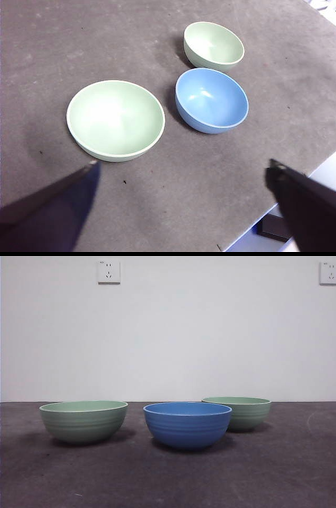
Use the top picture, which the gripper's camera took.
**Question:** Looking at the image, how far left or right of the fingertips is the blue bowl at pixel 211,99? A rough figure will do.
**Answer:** 0.05 m right

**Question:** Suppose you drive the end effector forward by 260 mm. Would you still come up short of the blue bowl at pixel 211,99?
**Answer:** Yep

